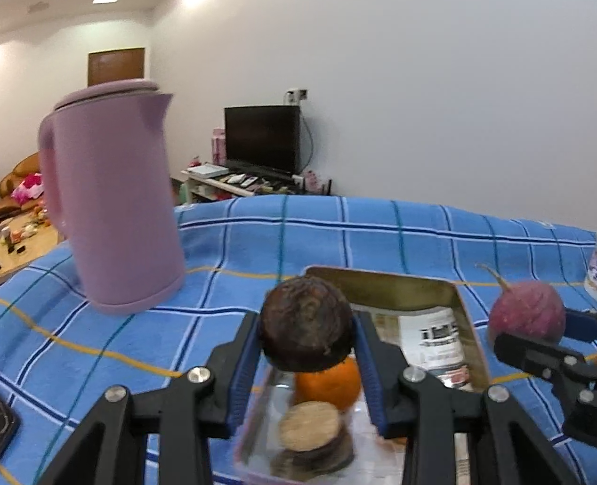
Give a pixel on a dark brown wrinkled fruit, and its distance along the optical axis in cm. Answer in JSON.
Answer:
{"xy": [306, 323], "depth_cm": 10.6}

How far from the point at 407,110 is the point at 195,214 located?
1.297m

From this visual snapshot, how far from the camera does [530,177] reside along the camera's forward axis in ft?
3.123

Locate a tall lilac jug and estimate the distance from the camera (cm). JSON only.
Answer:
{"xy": [111, 209], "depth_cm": 22.5}

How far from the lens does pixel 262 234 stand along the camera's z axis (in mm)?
367

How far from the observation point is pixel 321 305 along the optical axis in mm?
110

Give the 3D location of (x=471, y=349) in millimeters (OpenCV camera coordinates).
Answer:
(135, 83, 184)

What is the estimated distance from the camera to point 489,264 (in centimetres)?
34.9

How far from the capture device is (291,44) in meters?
1.609

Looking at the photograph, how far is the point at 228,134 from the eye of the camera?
6.850ft

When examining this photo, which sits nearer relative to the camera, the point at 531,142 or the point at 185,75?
the point at 531,142

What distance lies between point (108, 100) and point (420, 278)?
328 millimetres

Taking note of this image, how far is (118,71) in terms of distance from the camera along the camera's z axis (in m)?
2.947

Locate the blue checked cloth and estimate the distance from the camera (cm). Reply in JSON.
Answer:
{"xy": [363, 232], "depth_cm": 36.9}

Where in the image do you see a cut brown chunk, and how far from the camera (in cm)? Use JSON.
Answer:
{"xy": [311, 428], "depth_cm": 13.1}

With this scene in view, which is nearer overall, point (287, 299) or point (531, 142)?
point (287, 299)

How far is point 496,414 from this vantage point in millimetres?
54

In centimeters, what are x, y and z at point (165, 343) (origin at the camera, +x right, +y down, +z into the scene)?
(-12.0, 9.0, 22.6)

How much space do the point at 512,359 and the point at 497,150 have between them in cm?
131.4

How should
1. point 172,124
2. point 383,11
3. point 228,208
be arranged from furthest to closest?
point 172,124 > point 383,11 > point 228,208

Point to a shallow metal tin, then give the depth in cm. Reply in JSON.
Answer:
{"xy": [410, 280], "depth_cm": 25.8}

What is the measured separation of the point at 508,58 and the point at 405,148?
743mm
